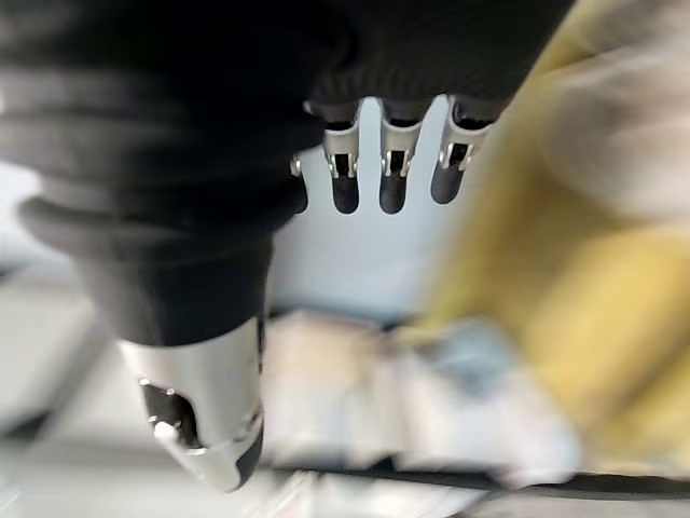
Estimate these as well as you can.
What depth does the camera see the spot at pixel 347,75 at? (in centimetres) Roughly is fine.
Around 6 cm.
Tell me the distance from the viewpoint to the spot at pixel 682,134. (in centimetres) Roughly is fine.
28 cm, roughly.
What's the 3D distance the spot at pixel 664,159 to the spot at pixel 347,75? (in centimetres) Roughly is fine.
roughly 37 cm
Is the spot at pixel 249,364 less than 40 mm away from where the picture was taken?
no
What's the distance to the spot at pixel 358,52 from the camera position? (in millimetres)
Its depth is about 54 mm.
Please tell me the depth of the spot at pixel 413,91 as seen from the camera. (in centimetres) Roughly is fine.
7 cm or so.
